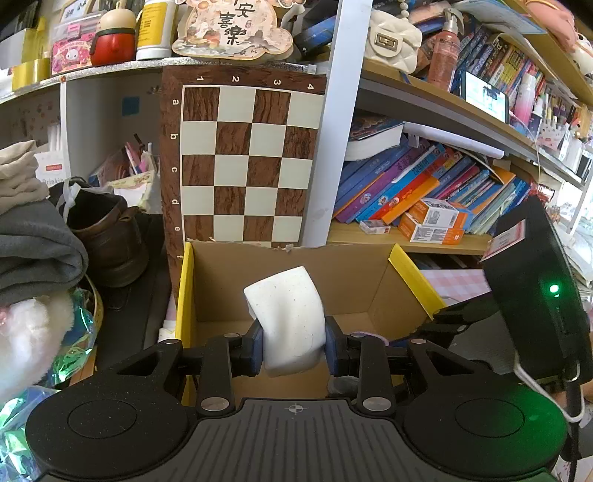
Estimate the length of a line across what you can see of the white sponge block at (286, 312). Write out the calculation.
Real span ≈ 5.5 cm
Opposite edges: (276, 274), (303, 371)
Span in pixels = √((303 − 276)² + (371 − 274)²) = 101 px
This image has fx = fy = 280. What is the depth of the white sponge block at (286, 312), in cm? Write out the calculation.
Distance = focal length × real span ÷ span in pixels = 280 × 5.5 ÷ 101 = 15.2 cm
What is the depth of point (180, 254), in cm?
27.7
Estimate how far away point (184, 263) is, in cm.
22.4
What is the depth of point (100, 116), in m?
0.39
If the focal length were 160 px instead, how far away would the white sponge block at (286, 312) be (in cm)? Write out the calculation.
Distance = focal length × real span ÷ span in pixels = 160 × 5.5 ÷ 101 = 8.7 cm
